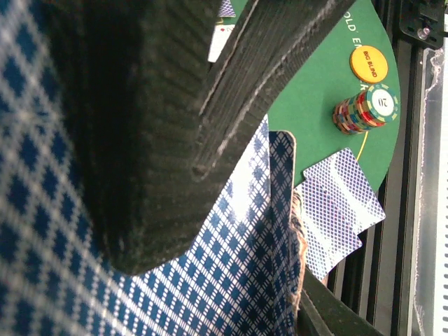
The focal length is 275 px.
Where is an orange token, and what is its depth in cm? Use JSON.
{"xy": [369, 63], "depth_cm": 32.8}
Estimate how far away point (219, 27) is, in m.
0.290
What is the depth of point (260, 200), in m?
0.063
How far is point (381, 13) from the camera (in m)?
0.362
